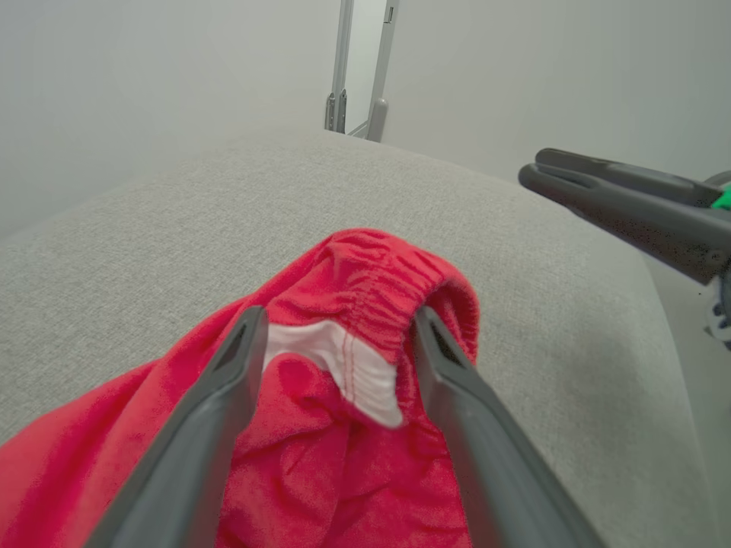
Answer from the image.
Can you see whether the spot at (582, 33) or the spot at (679, 444) is farther from the camera?
Answer: the spot at (582, 33)
What depth does the camera see the spot at (649, 71) at?
Answer: 32.1 inches
Camera distance of the spot at (522, 107)?
Answer: 37.1 inches
Please compute the straight-line distance between the spot at (582, 33) and the spot at (679, 444).
Answer: 36.2 inches
Measure the spot at (473, 438) to the spot at (522, 107), straight line.
Answer: 41.1 inches
